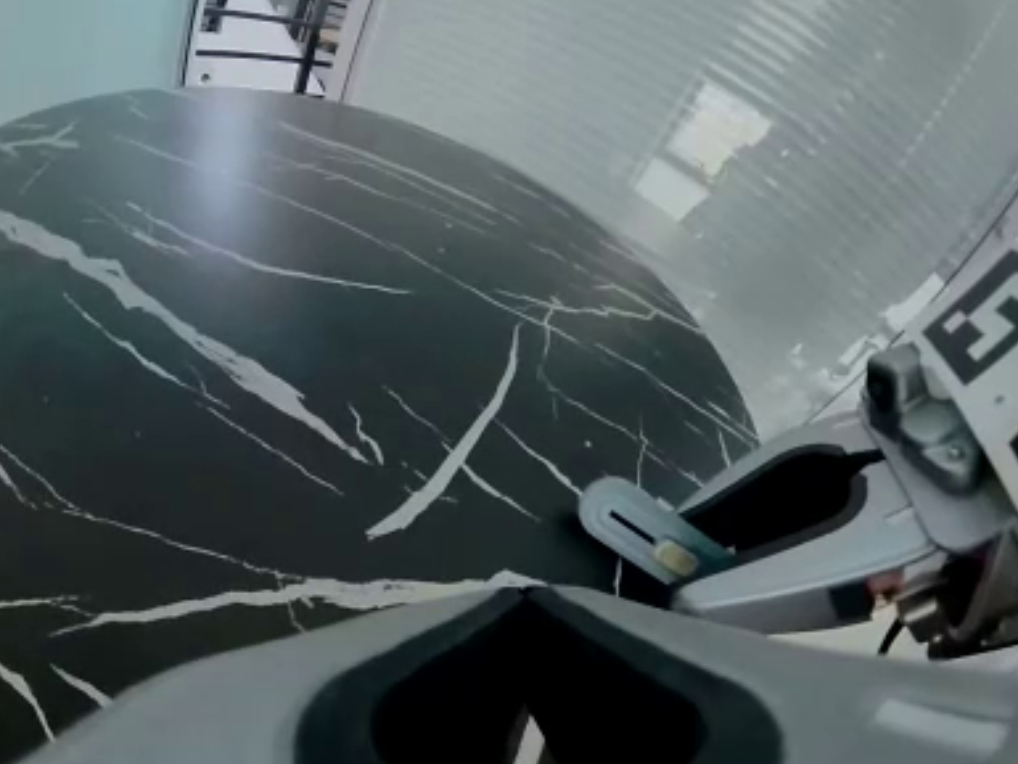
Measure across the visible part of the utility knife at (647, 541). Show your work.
Physical span: about 3.0 cm
Edge pixels: (632, 563), (670, 509)
Apparent span = sqrt((670 - 632)^2 + (563 - 509)^2) = 66 px
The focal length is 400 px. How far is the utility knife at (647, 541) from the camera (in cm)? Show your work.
Depth = focal length * physical span / apparent span = 400 * 3.0 / 66 = 18.2 cm
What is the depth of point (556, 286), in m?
0.35
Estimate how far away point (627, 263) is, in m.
0.51
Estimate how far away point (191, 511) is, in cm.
11.3
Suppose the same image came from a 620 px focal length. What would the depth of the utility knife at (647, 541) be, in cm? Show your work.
Depth = focal length * physical span / apparent span = 620 * 3.0 / 66 = 28.2 cm
